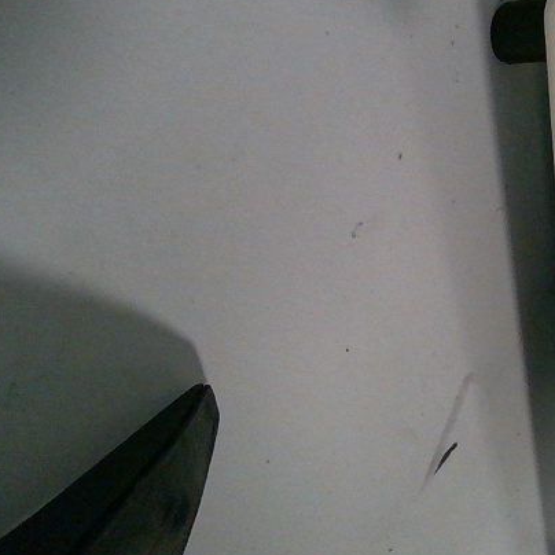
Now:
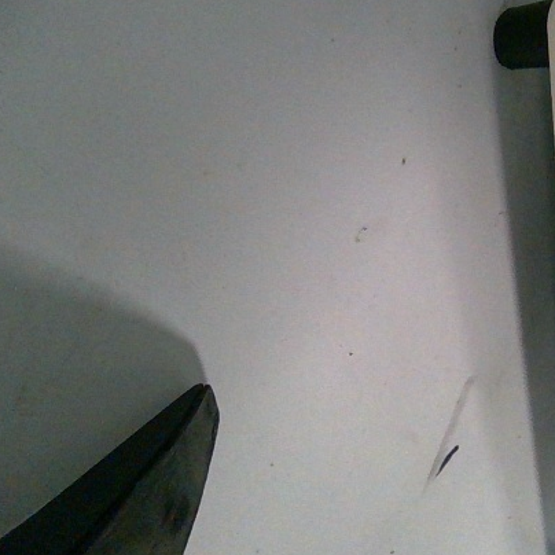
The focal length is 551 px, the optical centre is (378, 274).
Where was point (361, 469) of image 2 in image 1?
[359, 466]
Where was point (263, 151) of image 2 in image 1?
[257, 146]
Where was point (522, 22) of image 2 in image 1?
[519, 16]
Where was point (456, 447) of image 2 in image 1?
[455, 444]
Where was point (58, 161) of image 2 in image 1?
[48, 155]
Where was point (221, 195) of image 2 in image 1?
[215, 190]
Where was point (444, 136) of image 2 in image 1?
[441, 131]
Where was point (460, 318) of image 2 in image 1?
[458, 314]
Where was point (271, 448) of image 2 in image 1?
[267, 446]
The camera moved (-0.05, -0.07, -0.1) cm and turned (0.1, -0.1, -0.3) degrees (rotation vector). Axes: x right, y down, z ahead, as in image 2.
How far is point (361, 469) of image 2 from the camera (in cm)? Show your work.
In image 1: (359, 466)
Lens distortion: small
Corrected for the turn = (359, 466) rotated by (-0.1, 0.1, 0.3) degrees = (359, 467)
Disparity in x = 359 − 361 = -2 px, too small to triangulate
Depth by eye ≈ 14.7 cm
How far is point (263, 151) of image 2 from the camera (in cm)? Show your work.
In image 1: (257, 146)
Lens distortion: small
Corrected for the turn = (257, 146) rotated by (-0.1, 0.1, 0.3) degrees = (259, 146)
Disparity in y = 146 − 151 = -5 px, too small to triangulate
Depth by eye ≈ 10.2 cm
